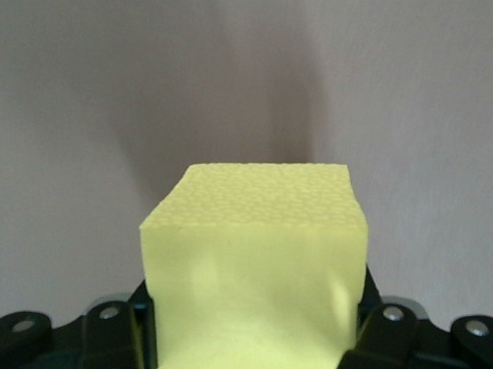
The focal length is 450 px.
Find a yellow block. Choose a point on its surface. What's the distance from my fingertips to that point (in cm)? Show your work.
Where the fingertips would meet: pixel (263, 287), depth: about 16.4 cm
Yellow block: pixel (256, 246), depth: about 11.3 cm
Forward = object depth - fingertip depth = 11.3 - 16.4 = -5.1 cm
Right of the fingertips: about 0.1 cm
Down from the fingertips: about -3.0 cm
Total distance = sqrt(forward^2 + right^2 + down^2) = sqrt((-5.1)^2 + 0.1^2 + (-3.0)^2) = 5.9 cm
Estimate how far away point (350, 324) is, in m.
0.117
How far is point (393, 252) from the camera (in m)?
0.213
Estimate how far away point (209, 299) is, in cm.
11.5
